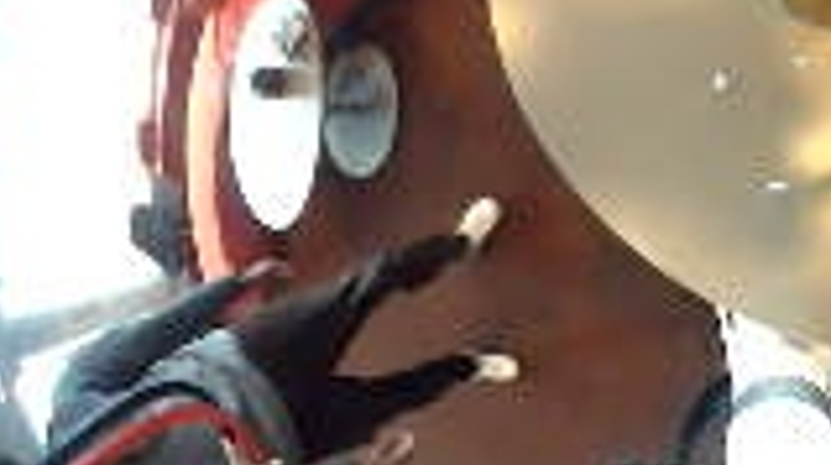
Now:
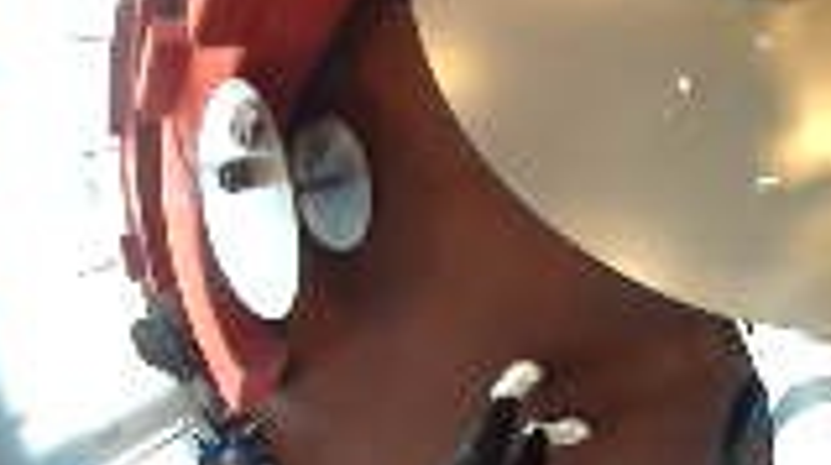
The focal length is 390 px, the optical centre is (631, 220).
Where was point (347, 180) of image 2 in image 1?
[375, 110]
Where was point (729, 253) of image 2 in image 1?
[728, 246]
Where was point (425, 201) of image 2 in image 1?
[447, 145]
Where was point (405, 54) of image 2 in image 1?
[453, 2]
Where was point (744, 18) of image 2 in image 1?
[787, 36]
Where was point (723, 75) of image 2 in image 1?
[760, 82]
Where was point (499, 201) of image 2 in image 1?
[518, 160]
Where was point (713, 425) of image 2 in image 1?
[675, 421]
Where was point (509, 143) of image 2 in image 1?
[549, 103]
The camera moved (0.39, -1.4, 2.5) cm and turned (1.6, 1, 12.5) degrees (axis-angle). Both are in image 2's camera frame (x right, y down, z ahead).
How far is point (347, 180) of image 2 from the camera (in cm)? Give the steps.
In image 1: (375, 110)
Lens distortion: too large to triangulate
Depth by eye ≈ 144.7 cm
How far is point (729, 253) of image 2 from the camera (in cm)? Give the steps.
In image 1: (728, 246)
Lens distortion: small
Corrected for the turn = (728, 246) rotated by (-1.6, -1, -12.5) degrees = (725, 236)
Shift in y = 236 − 253 = -17 px
Pixels from centre = 236 − 220 = 16 px
Depth = (focal length × move down − pixels from centre × move ahead) ÷ shift = (390 × (-1.4) − 16 × 2.5) ÷ (-17) = (-546 − 40) ÷ (-17) = -586 ÷ (-17) = 34.5 cm
